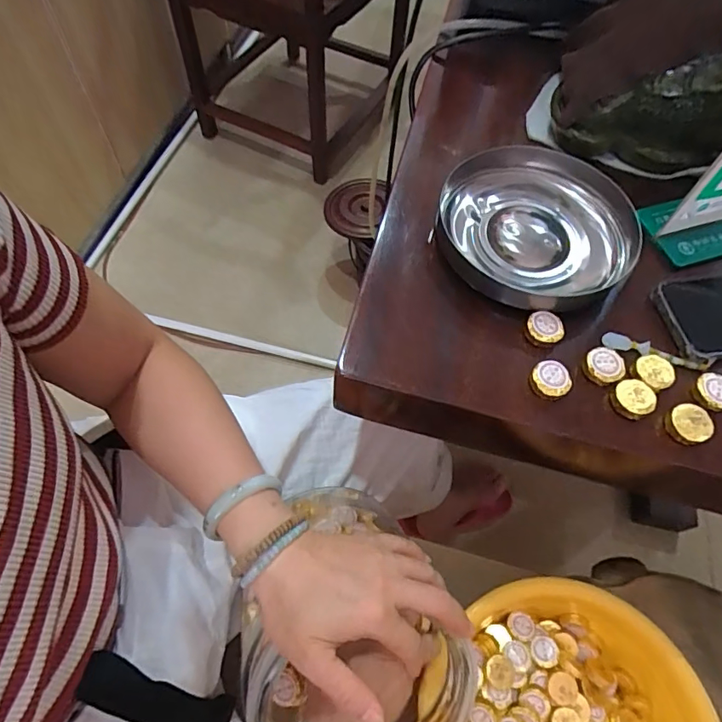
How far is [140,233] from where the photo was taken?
131.6 centimetres

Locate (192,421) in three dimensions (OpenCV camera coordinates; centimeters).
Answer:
(-13.1, 4.7, 37.6)

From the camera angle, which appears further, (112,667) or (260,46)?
(260,46)

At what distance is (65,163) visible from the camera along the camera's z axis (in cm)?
107.4

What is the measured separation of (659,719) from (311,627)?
0.450m

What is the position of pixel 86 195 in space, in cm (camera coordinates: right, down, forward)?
(-64.7, -39.0, 114.1)

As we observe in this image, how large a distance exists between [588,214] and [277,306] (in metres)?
0.897

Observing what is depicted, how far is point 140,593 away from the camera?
0.392 m

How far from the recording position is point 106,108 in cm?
113.8

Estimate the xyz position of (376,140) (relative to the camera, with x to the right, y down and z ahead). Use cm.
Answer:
(4.5, -63.0, 138.6)

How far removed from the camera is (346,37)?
4.956 ft

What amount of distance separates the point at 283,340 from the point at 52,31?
30.48 inches

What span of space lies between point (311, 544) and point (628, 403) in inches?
10.57

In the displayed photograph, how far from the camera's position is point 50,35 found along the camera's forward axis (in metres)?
0.954

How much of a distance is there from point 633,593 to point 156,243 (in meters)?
1.296

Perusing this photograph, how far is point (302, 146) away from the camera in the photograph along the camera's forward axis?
1.391 meters

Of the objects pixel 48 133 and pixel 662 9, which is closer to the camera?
pixel 662 9

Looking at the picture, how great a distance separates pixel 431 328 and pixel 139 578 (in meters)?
0.319

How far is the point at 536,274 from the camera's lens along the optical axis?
450mm

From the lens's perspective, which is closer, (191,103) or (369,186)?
(369,186)

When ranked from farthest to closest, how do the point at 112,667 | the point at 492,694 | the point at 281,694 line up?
the point at 492,694 > the point at 281,694 > the point at 112,667

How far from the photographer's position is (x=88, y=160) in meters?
1.135

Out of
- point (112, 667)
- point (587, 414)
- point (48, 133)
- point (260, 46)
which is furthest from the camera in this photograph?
point (260, 46)
